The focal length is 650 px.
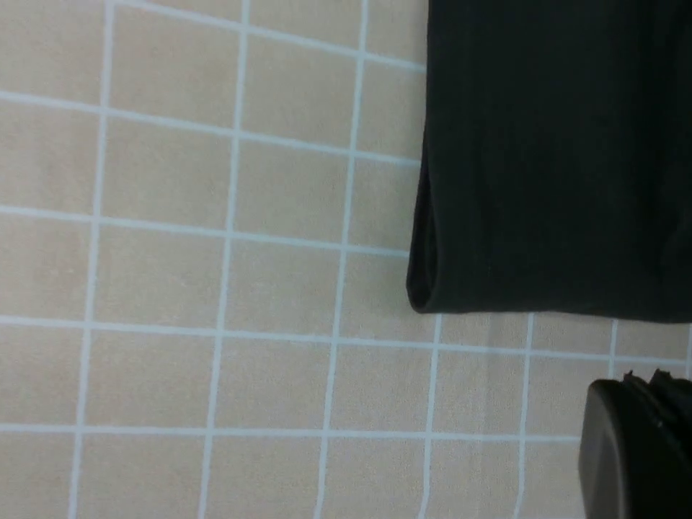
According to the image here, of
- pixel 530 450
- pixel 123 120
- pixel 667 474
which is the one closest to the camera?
pixel 667 474

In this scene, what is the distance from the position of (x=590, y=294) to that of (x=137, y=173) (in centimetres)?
21.1

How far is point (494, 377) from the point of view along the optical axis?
304 mm

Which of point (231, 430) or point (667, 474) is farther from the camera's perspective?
point (231, 430)

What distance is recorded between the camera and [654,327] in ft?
1.07

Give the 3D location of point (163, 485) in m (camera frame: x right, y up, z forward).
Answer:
(-0.073, -0.091, 0.267)

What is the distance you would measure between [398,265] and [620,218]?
4.35 inches

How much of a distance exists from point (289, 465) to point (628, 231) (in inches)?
7.51

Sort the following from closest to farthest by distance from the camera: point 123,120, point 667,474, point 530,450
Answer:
point 667,474, point 123,120, point 530,450

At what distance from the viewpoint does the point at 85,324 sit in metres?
0.26

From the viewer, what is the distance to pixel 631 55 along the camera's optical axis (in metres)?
0.30

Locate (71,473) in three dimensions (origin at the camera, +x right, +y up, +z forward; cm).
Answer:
(-10.5, -8.2, 25.8)

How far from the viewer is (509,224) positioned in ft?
0.96

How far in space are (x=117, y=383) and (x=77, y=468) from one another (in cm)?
3.5

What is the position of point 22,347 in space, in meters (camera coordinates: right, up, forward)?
(-0.119, -0.033, 0.251)

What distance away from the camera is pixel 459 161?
28.7 cm

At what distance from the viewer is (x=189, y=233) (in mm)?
265

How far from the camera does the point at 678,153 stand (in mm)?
314

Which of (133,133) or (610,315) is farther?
(610,315)

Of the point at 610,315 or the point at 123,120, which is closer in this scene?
the point at 123,120

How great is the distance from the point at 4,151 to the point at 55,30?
0.157ft

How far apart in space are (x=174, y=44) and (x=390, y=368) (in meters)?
0.16

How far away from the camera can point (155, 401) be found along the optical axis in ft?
0.87
